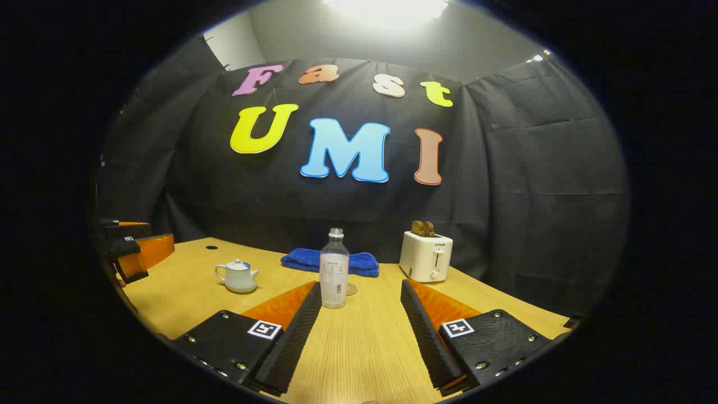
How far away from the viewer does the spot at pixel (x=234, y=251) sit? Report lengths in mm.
559 mm
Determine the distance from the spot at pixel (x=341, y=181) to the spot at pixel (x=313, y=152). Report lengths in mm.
183 mm
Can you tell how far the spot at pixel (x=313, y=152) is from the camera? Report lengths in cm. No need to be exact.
68 cm
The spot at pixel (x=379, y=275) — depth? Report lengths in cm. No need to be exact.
55 cm
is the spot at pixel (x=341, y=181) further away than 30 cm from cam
yep
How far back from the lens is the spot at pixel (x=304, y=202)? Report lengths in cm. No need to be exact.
67 cm
